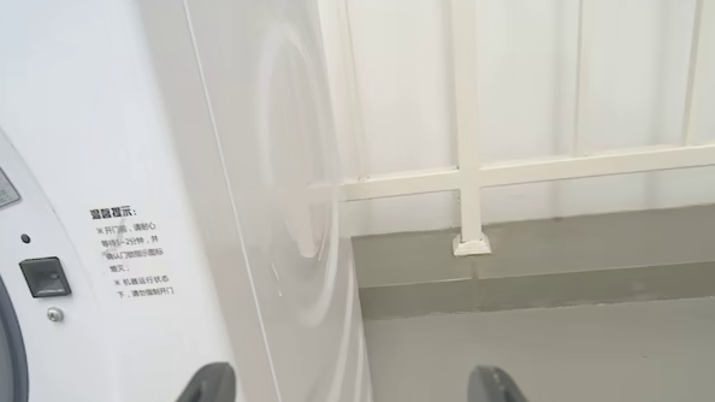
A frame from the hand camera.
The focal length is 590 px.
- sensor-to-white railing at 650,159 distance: 111.8 centimeters
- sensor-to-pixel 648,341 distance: 92.7 centimeters
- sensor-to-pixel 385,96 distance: 117.1 centimeters
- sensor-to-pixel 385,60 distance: 115.1 centimeters
